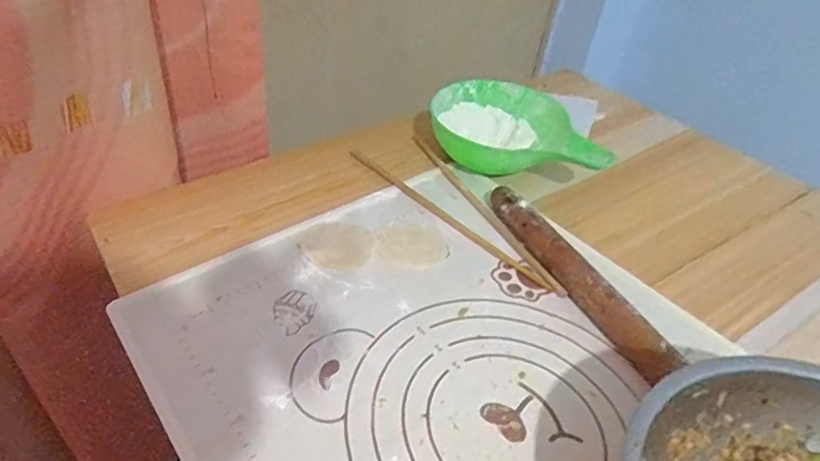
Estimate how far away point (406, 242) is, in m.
0.516
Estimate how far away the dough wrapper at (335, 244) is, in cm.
51.5
